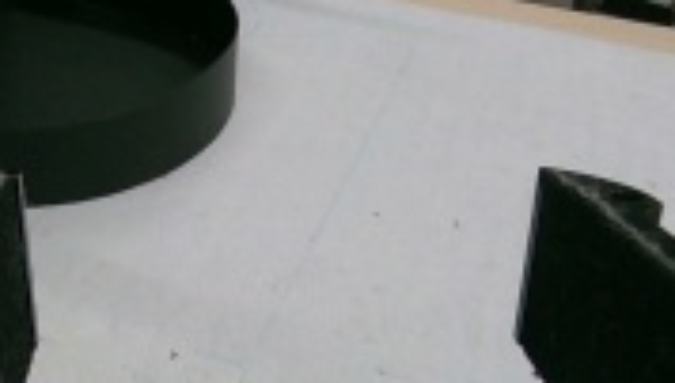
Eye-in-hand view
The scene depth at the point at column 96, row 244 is two hundred fifty millimetres.
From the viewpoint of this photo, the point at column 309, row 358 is two hundred twenty-two millimetres away.
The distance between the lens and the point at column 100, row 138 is two hundred fifty-seven millimetres.
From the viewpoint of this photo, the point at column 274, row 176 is two hundred ninety-one millimetres away.
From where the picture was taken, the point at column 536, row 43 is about three hundred ninety-six millimetres away.
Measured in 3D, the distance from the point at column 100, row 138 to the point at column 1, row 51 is one hundred twenty-one millimetres.
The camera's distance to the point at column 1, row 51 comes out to three hundred forty-five millimetres.
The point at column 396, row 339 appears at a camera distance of two hundred thirty-one millimetres.
